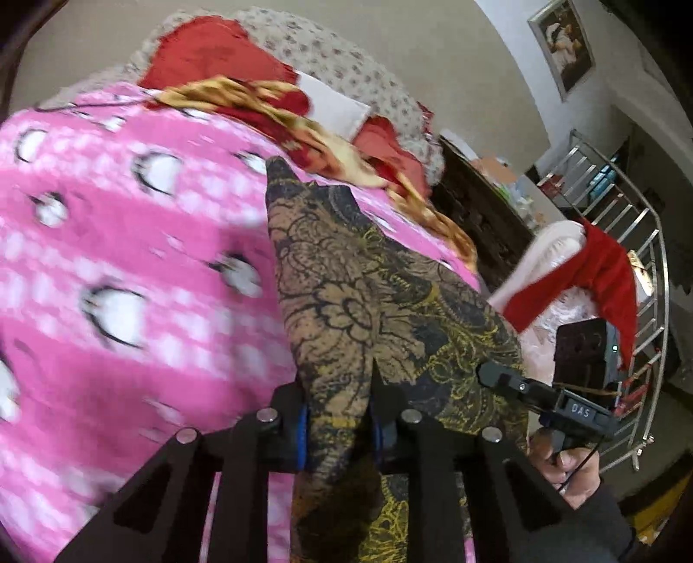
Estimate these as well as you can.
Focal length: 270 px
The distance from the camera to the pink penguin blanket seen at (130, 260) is 15 centimetres.
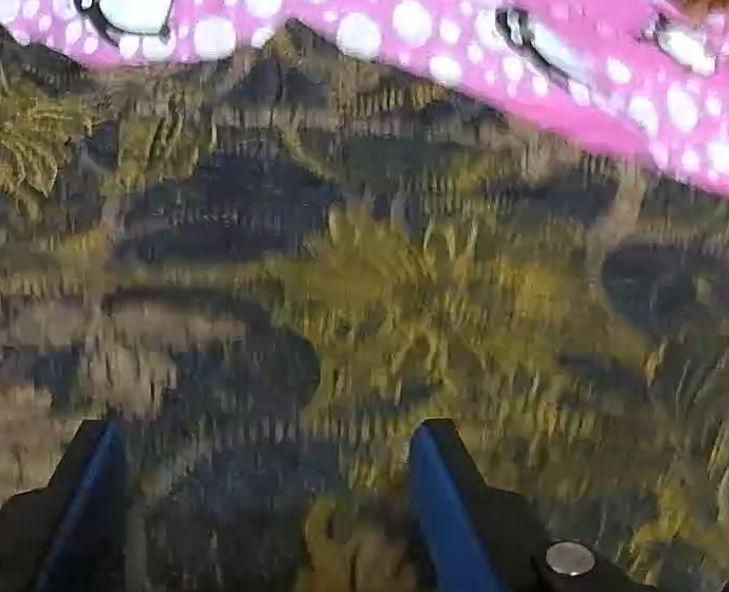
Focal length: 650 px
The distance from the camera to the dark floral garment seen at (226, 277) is 18 centimetres.
